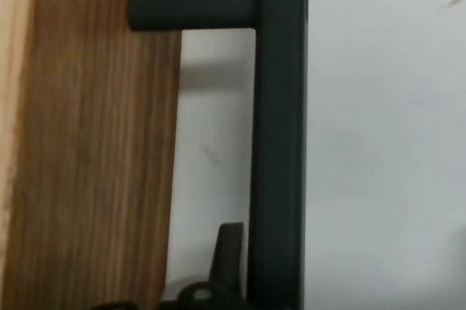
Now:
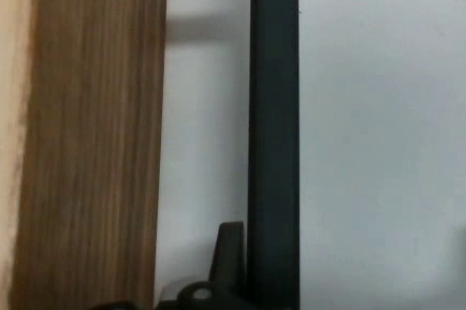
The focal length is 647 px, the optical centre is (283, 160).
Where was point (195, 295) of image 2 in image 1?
on the gripper
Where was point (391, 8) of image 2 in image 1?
out of view
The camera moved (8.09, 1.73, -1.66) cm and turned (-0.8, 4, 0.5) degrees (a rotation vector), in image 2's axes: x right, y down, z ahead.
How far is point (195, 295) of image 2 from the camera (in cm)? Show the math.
In image 1: it moves with the camera, so can't triangulate
Depth by eye ≈ 13.6 cm
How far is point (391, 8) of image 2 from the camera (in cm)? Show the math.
In image 1: out of view, so can't triangulate
Depth by eye ≈ 25.6 cm
